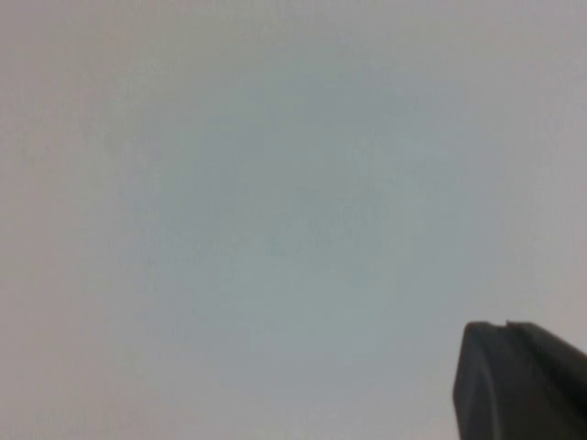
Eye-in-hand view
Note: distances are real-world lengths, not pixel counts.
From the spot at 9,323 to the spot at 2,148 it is 10.9 centimetres.
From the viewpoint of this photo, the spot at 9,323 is 35.4 centimetres away.
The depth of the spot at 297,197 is 34.0 centimetres.
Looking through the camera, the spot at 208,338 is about 35.1 centimetres away.
